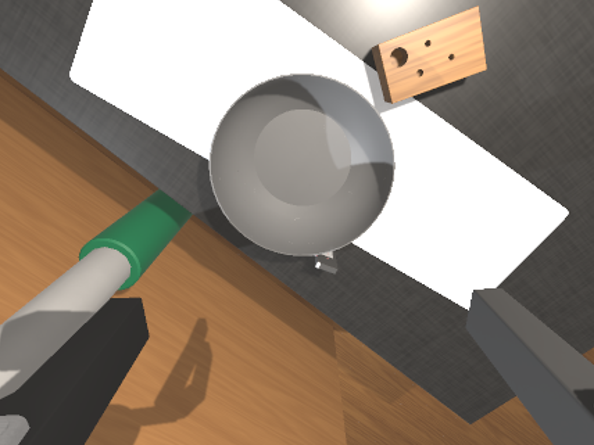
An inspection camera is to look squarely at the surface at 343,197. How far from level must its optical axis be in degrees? Around 51 degrees.
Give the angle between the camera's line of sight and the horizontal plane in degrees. Around 67 degrees.
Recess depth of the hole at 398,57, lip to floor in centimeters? Around 2.3 cm.
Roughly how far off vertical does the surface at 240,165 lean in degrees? Around 46 degrees.
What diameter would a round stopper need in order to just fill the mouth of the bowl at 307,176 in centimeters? Around 20.9 cm.
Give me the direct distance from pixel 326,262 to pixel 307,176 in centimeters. Around 12.2 cm.
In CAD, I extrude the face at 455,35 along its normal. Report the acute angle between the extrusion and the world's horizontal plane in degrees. Around 90 degrees.
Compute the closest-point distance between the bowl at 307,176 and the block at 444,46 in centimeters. Around 2.8 cm.
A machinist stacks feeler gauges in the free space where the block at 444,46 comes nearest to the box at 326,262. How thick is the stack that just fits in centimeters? Around 21.9 cm.
